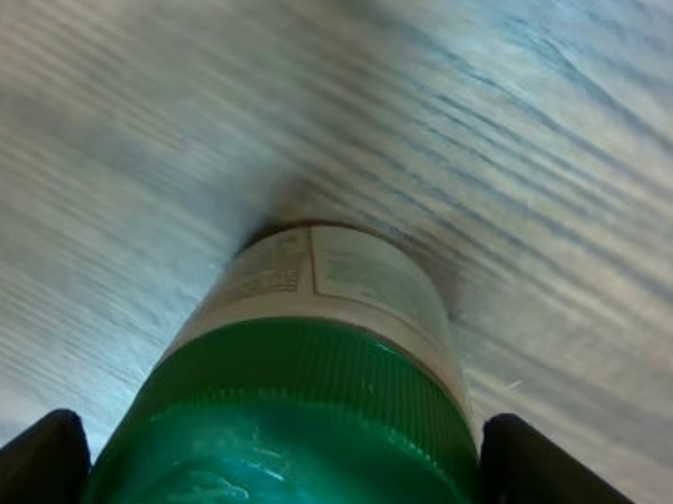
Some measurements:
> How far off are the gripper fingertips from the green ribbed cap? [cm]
2.0
